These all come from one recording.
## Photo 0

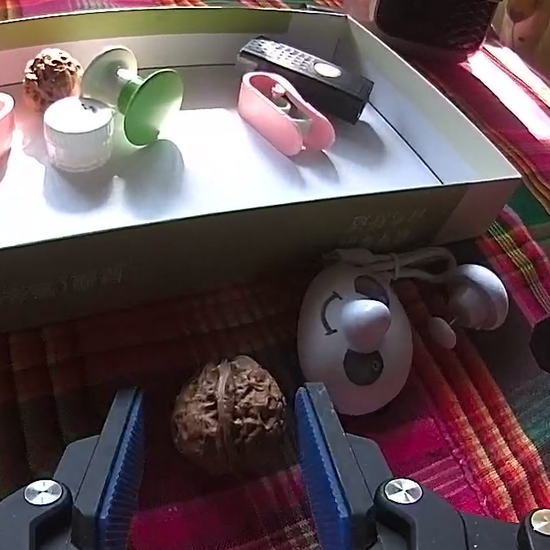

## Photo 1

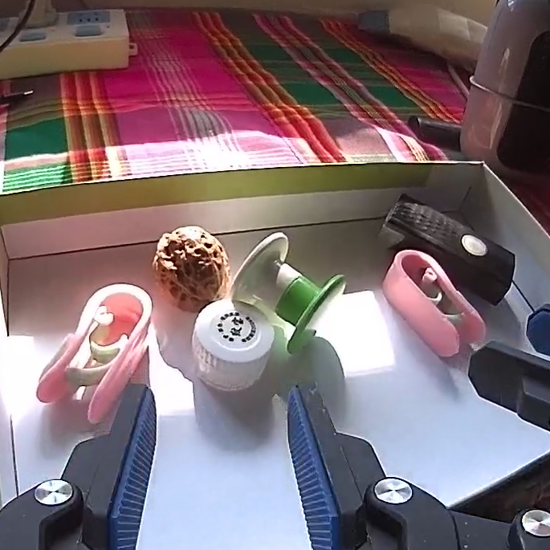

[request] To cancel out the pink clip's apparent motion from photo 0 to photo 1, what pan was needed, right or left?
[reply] right
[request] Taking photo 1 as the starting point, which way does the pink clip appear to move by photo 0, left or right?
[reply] left
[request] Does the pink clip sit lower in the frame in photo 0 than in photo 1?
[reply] no
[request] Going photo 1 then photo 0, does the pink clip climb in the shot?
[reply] yes
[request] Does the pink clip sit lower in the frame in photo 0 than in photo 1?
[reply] no
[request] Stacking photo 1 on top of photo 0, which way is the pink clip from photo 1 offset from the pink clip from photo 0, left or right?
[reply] right
